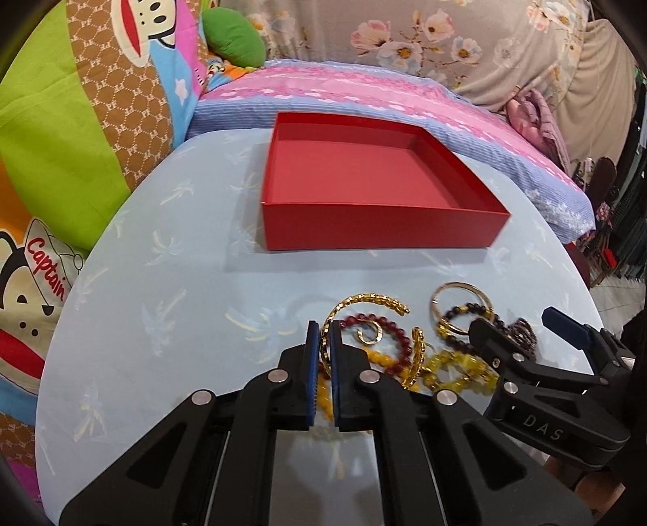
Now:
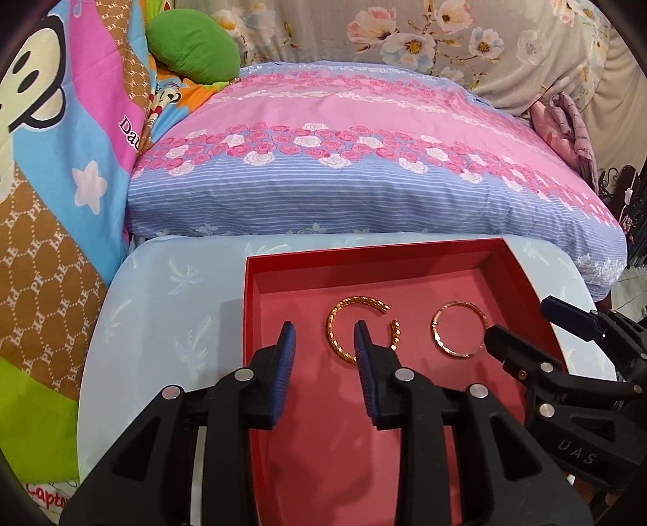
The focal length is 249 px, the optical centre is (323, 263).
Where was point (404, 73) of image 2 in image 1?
[395, 73]
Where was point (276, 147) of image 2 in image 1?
[293, 94]
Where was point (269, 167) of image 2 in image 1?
[290, 99]
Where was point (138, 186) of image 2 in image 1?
[203, 104]
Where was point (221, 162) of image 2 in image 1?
[260, 97]
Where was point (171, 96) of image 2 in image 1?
[218, 68]
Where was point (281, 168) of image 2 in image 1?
[297, 100]
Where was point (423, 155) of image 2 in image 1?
[386, 106]
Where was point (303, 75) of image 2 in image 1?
[313, 69]
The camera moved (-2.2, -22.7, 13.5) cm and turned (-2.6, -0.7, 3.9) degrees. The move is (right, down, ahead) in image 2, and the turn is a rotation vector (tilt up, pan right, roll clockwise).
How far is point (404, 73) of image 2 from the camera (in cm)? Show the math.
Same point in image 1: (395, 73)
Lens distortion: too large to triangulate
Depth ≈ 67.9 cm
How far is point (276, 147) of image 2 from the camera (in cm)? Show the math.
Same point in image 1: (293, 94)
Lens distortion: too large to triangulate
Depth ≈ 29.0 cm
